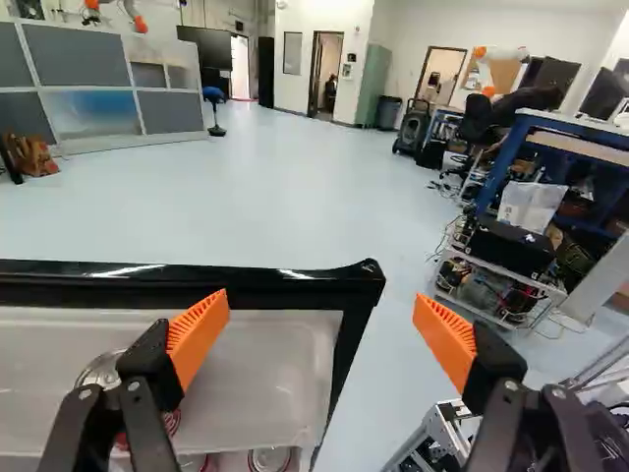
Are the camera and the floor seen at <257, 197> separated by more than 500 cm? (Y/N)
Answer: N.
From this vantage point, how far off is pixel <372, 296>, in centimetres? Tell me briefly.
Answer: Approximately 23 cm.
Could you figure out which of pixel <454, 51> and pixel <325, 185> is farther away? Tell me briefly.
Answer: Pixel <454, 51> is farther.
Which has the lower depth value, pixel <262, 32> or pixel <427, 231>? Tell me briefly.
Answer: Pixel <427, 231> sits closer.
